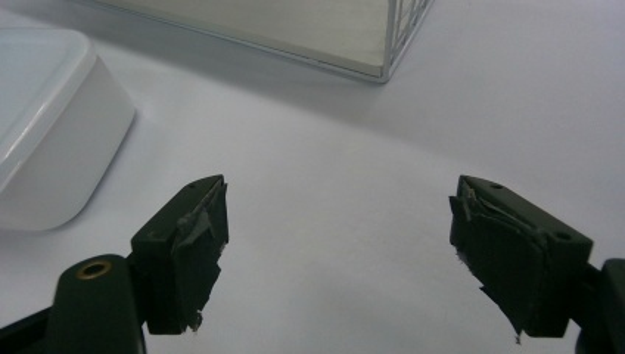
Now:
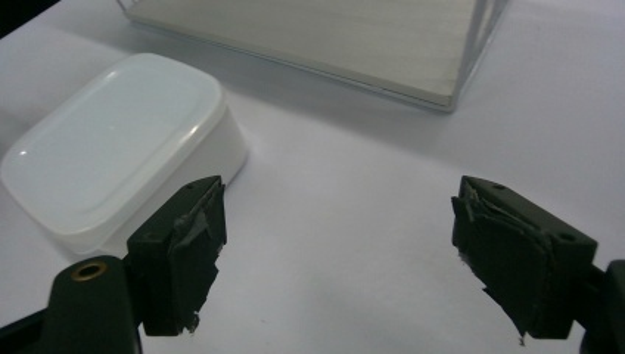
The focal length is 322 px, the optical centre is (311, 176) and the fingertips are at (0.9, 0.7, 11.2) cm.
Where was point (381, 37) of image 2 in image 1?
[315, 10]
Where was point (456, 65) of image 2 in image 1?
[384, 36]
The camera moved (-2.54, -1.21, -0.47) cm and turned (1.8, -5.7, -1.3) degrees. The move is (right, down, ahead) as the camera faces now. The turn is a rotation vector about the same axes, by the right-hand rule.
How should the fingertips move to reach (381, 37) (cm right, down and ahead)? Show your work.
Same point in image 1: (315, 10)
Lens distortion: small
With the camera's turn undone = (315, 10) rotated by (-1.8, 5.7, 1.3) degrees = (351, 22)
Disparity in x = 351 - 381 = -30 px
Pixels from centre = 351 - 311 = 40 px
Depth = (focal length * move right - pixels from centre * move ahead) / disparity = (322 * (-2.54) - 40 * (-0.47)) / (-30) = (-817.88 - (-18.8)) / (-30) = -799.08 / (-30) = 26.6 cm
Right of the camera = (x - centre x) * depth / focal length = (381 - 311) * 26.6 / 322 = 5.8 cm
Down from the camera = (y - centre y) * depth / focal length = (37 - 176) * 26.6 / 322 = -11.5 cm
Offset = (right, down, depth) - fingertips = (5.8, -11.5, 26.6) - (0.9, 0.7, 11.2) = (4.9, -12.2, 15.4) cm
Between the fingers? no
